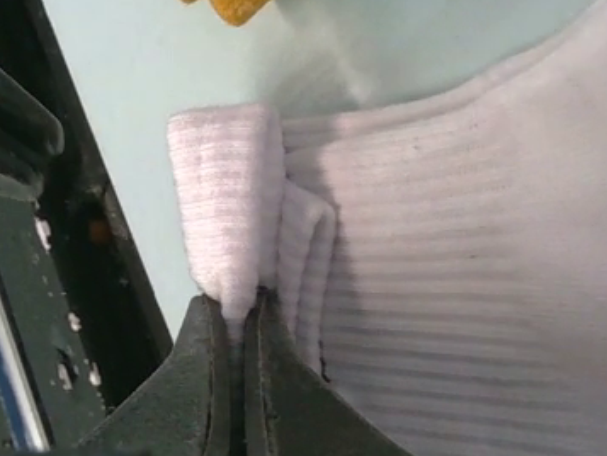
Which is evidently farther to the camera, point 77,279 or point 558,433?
point 77,279

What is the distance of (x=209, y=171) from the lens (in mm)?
135

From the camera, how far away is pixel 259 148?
13.4 cm

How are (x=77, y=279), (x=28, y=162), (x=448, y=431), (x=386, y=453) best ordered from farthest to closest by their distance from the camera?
(x=77, y=279) > (x=448, y=431) > (x=28, y=162) > (x=386, y=453)

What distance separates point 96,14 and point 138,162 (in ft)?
0.142

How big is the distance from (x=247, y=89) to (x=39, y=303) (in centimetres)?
11.8

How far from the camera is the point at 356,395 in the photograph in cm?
13.6

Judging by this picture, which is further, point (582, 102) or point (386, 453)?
point (582, 102)

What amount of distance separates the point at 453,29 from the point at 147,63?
87 millimetres

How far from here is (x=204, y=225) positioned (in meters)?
0.135

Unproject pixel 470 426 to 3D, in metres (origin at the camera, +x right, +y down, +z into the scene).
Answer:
(0.027, 0.033, 0.123)

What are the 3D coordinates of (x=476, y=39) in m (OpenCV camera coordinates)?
(0.028, -0.031, 0.121)

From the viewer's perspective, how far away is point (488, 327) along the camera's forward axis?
4.67 inches

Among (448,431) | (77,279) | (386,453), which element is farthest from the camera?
(77,279)

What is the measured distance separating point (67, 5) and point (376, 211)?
0.125 meters

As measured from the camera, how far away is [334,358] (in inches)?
5.48

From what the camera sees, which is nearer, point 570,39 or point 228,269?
point 570,39

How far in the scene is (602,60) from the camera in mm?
103

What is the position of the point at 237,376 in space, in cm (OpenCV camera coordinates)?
(-1.0, 2.1, 10.5)

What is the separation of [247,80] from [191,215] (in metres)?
0.038

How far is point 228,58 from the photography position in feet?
0.531

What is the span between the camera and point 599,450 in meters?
0.110

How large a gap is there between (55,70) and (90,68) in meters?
0.043
